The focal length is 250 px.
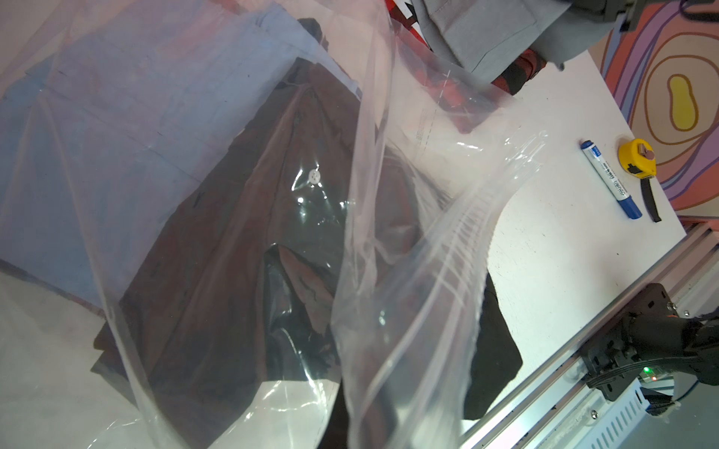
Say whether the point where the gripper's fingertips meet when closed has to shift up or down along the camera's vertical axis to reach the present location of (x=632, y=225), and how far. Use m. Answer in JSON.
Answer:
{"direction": "up", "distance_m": 0.045}

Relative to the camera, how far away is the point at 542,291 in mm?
353

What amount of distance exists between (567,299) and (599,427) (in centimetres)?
15.5

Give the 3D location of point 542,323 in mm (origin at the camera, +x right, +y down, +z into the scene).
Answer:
(250, 130, 343)

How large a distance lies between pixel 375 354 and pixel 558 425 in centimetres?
39.2

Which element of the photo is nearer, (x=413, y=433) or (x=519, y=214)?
(x=413, y=433)

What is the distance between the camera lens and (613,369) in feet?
1.10

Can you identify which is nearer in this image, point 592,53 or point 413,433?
point 413,433

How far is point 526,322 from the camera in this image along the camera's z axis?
0.34 m

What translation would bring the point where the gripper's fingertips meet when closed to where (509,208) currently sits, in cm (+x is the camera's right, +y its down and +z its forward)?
(21.9, -6.8, 27.0)

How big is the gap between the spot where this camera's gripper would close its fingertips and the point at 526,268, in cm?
34.9

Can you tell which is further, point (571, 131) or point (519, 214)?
point (571, 131)

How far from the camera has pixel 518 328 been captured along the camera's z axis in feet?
1.09

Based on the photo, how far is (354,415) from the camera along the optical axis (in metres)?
0.06

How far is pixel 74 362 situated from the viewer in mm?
205

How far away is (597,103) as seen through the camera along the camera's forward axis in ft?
1.52

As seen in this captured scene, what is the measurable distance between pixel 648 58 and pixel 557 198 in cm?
35.1

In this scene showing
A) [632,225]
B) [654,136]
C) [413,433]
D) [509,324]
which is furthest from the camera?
[654,136]

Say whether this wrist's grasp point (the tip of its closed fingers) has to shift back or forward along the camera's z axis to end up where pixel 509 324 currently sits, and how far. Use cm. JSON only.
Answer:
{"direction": "forward", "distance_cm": 23.6}

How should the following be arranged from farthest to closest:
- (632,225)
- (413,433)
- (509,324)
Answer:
(632,225) → (509,324) → (413,433)

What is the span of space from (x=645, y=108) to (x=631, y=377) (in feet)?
1.55

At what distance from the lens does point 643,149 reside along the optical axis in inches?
16.90

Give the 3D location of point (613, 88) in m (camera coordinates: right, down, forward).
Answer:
(0.529, -0.260, 0.520)

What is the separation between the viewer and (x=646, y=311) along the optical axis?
0.38m

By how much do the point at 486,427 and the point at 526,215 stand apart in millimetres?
266

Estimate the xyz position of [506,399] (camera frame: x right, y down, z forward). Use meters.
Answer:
(0.181, 0.206, 0.309)

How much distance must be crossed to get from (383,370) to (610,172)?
0.55 meters
